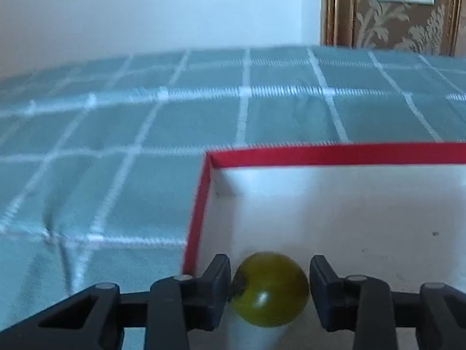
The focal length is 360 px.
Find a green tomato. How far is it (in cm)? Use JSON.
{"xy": [269, 290], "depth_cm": 13.3}
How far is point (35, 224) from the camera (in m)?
0.210
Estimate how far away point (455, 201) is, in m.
0.225
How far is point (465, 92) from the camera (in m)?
0.392
